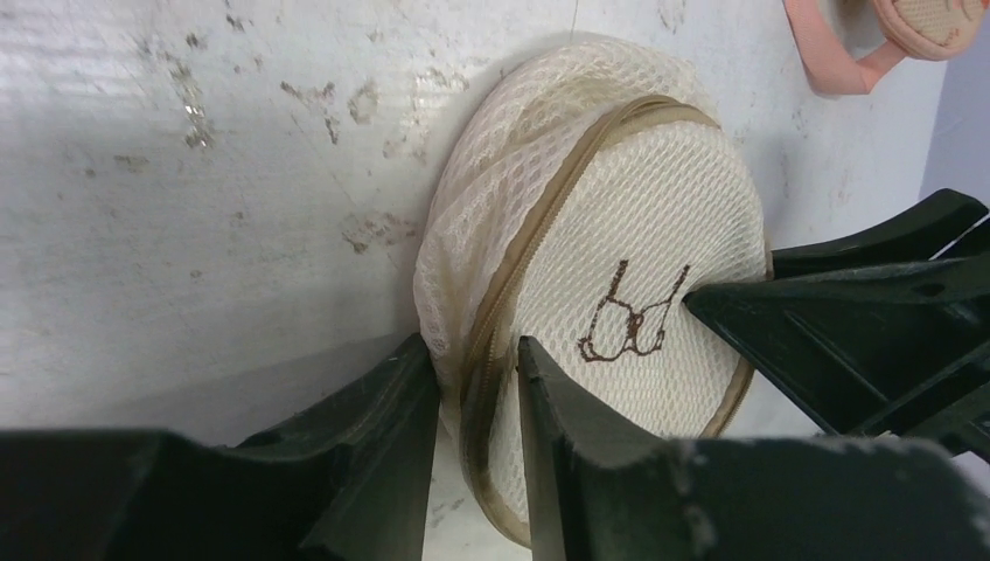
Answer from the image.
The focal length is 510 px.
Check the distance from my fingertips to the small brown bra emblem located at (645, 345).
~8.0cm.

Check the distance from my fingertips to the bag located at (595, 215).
~5.3cm.

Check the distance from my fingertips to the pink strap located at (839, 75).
~29.2cm.

